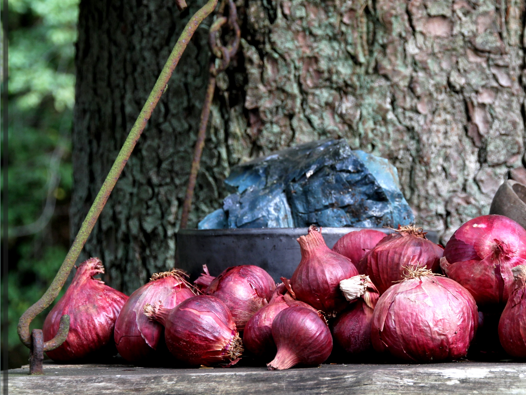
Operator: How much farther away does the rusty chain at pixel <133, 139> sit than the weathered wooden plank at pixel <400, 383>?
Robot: ~0.142 m.
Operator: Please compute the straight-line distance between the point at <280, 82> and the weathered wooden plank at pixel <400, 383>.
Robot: ~0.700 m.
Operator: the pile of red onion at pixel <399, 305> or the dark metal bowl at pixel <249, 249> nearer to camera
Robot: The pile of red onion.
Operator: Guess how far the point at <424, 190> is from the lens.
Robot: ~1.240 m.
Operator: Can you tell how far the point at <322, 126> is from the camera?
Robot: ~1.267 m.
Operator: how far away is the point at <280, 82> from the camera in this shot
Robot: ~1.277 m.
